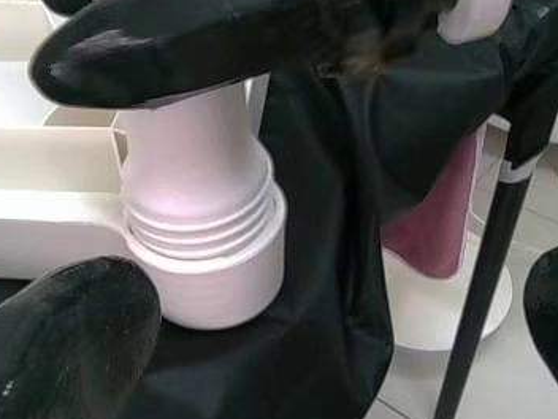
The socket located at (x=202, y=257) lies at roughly 18 centimeters from the camera.
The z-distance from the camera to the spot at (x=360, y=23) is 13 centimeters.
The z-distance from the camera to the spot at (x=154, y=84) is 13 centimeters.
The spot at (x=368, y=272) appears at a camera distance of 23 centimeters.
